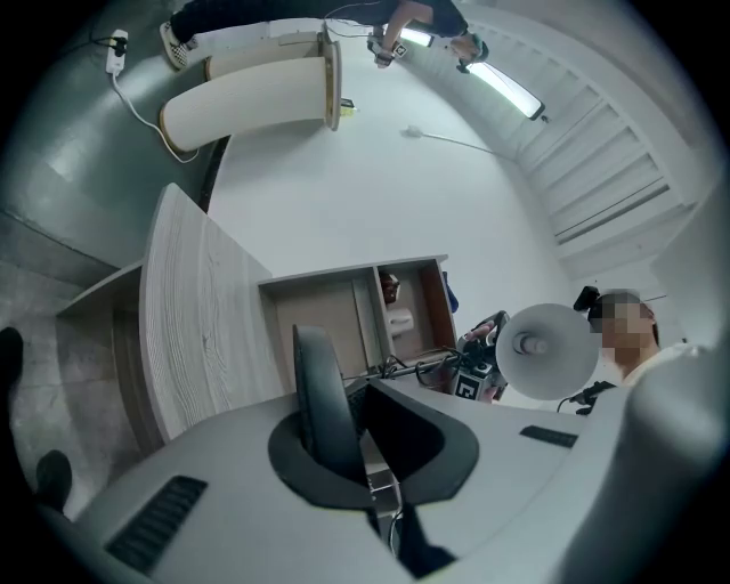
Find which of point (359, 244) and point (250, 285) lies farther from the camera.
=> point (359, 244)
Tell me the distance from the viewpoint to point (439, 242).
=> 77.2 centimetres
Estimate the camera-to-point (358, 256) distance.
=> 68.2 centimetres
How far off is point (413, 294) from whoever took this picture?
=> 64.4 centimetres
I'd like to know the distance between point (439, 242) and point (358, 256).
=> 40.3 centimetres
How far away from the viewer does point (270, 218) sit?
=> 65.5 centimetres
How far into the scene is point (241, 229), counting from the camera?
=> 62.2 centimetres
